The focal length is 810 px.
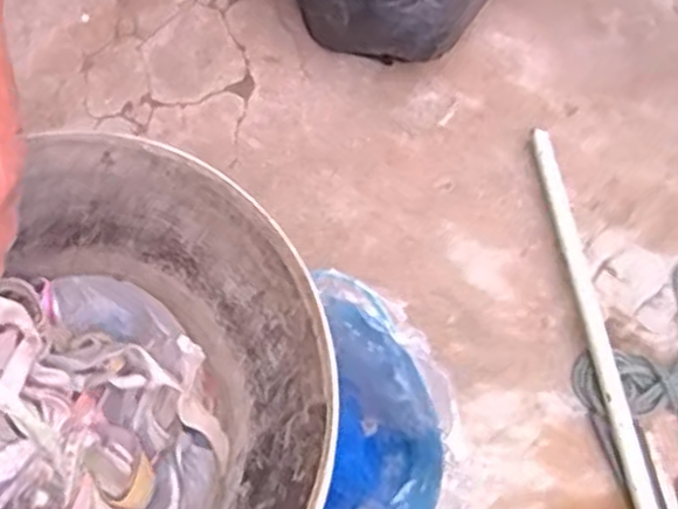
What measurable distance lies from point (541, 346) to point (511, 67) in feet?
1.709

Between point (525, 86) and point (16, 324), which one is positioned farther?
point (525, 86)

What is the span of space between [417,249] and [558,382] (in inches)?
11.53

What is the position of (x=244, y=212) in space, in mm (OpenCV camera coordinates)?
(-61, -27, 507)

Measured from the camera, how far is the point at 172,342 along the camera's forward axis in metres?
0.663

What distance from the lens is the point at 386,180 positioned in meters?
1.419

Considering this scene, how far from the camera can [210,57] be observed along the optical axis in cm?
141.7

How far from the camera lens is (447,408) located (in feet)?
3.207

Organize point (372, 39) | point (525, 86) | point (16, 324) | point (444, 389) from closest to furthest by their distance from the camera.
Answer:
point (16, 324) → point (444, 389) → point (372, 39) → point (525, 86)

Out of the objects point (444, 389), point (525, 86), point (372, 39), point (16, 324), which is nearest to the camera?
point (16, 324)

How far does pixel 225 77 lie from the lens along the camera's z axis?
4.630 feet

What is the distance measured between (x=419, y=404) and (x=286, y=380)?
47.8 cm

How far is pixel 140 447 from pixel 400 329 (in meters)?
0.396

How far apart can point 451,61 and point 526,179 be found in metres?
0.265

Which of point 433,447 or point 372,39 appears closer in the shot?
point 433,447

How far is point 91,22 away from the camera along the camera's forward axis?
4.605 feet

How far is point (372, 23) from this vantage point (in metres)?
1.323

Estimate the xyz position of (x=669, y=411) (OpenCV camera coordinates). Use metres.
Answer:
(0.485, 0.226, 1.319)

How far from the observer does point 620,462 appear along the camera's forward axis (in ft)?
4.250

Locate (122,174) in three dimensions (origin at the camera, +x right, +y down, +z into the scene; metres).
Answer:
(-0.145, -0.053, 0.522)

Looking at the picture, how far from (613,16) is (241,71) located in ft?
2.393

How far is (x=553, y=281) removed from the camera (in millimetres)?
1373
